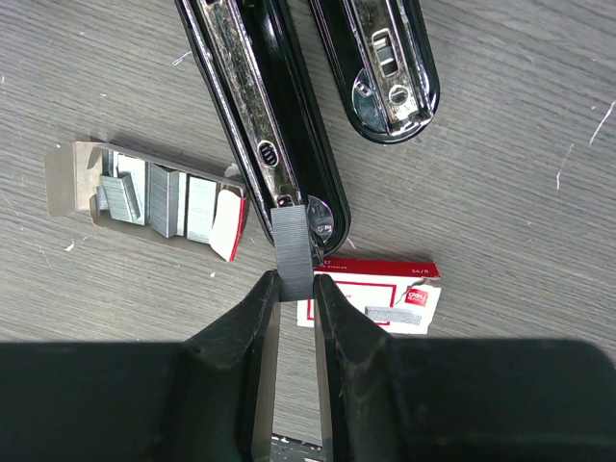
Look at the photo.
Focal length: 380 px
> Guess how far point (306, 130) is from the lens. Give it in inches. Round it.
6 in
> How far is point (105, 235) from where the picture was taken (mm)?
197 mm
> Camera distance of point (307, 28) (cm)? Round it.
14 cm
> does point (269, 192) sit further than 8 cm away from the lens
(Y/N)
Y
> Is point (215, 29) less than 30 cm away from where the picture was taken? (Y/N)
Y
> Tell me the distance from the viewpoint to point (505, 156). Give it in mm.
160 mm
